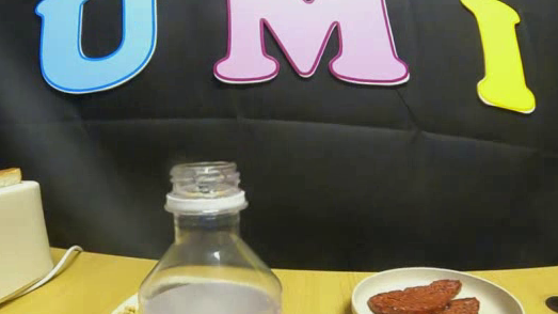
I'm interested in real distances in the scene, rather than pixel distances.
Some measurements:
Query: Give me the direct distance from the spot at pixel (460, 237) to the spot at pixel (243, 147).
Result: 17.1 inches
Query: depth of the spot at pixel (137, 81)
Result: 23.7 inches
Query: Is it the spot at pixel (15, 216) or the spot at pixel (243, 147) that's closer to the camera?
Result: The spot at pixel (15, 216)
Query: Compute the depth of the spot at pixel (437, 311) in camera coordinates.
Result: 12.0 inches
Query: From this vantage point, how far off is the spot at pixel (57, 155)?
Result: 24.3 inches
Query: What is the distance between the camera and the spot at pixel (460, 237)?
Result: 22.5 inches
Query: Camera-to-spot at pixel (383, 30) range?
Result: 22.6 inches
